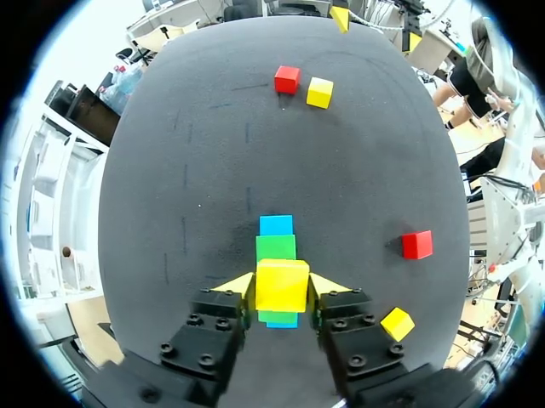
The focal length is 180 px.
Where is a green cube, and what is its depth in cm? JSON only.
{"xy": [271, 246], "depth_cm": 13.4}
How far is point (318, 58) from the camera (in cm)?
24.3
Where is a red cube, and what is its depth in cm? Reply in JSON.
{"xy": [288, 76], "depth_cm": 19.6}
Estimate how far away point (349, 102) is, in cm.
22.4
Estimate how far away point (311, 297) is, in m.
0.091
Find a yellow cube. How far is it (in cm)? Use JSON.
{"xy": [281, 278], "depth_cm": 10.0}
